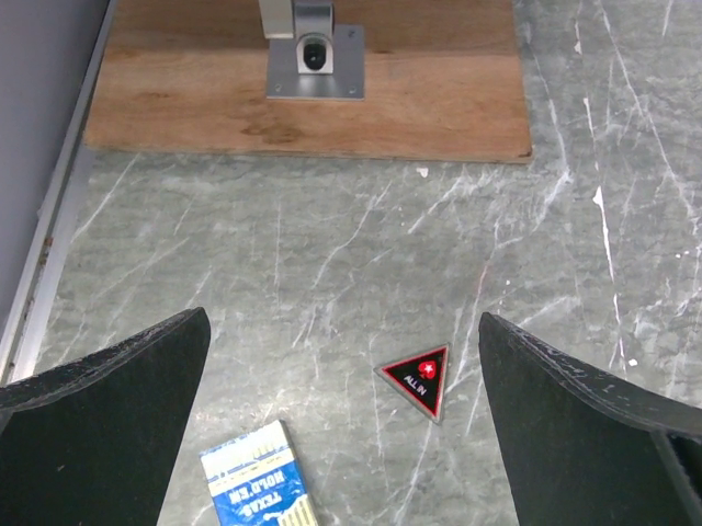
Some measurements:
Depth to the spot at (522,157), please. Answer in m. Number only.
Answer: 0.470
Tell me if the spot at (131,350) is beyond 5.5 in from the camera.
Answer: no
